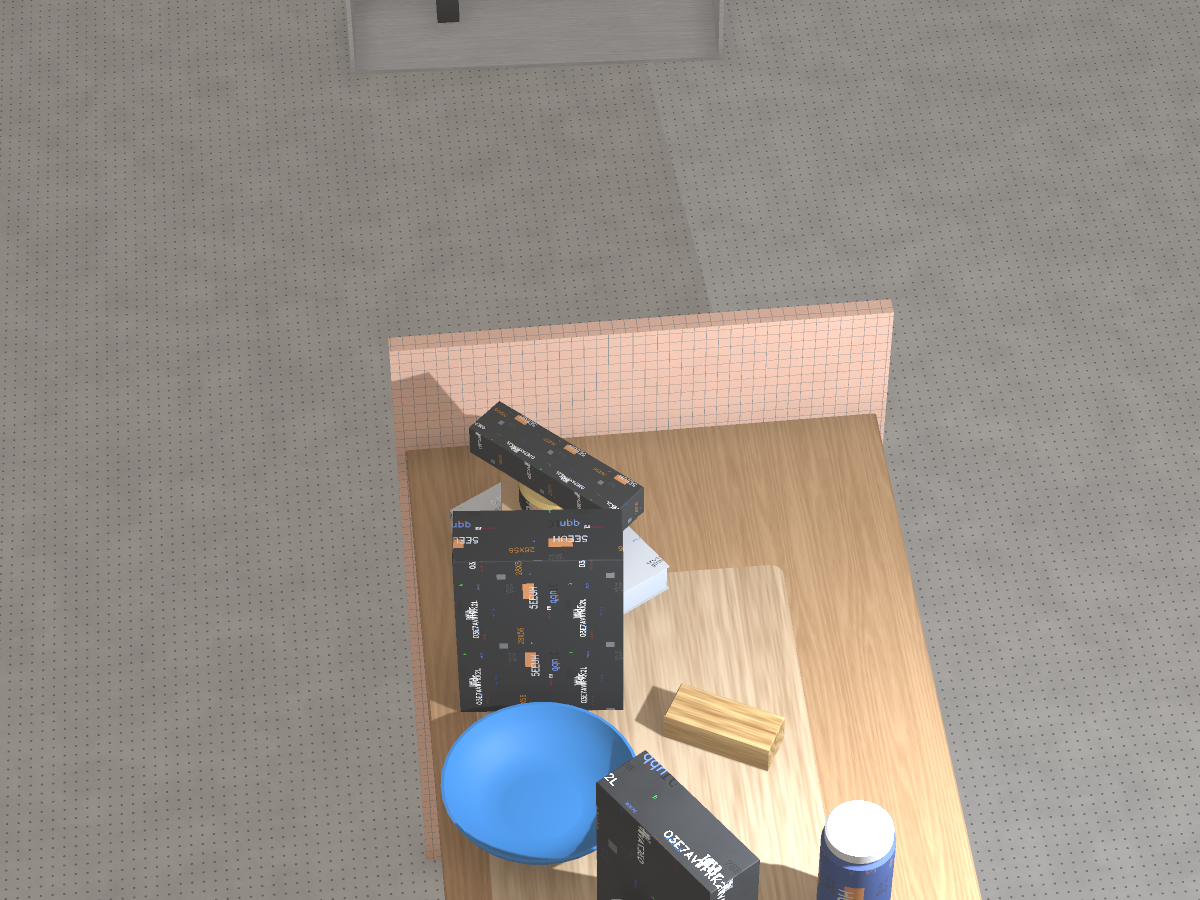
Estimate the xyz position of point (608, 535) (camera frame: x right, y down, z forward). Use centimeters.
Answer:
(0.8, 8.1, 320.1)

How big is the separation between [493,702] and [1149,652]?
1.297 m

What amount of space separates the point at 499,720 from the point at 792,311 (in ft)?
1.801

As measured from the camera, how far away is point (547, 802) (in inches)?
128.66

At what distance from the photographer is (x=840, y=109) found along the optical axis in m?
5.055

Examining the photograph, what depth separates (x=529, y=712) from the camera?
3301mm

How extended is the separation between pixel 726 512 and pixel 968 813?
0.823 m

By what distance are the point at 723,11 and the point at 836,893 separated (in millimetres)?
2234

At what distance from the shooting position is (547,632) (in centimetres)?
325.8

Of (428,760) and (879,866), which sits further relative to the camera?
(428,760)

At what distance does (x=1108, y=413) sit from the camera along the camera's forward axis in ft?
15.198

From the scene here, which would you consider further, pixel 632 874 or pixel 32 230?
pixel 32 230

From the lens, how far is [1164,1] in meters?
5.220

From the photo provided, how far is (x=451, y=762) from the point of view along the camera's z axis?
325.8 cm

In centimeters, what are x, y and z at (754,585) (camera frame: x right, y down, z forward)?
(15.8, 13.9, 345.7)

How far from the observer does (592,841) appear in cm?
322.2

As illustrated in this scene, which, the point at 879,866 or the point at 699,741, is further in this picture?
the point at 699,741
